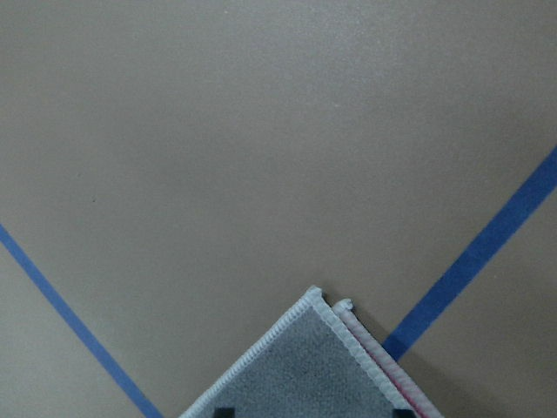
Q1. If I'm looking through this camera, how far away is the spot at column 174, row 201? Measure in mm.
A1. About 233 millimeters.

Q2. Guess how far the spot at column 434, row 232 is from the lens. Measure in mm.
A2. About 179 millimeters.

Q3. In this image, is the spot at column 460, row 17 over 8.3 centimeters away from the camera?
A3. Yes.

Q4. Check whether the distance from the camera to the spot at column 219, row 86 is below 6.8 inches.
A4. No.

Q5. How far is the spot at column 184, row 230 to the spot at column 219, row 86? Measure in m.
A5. About 0.083 meters.

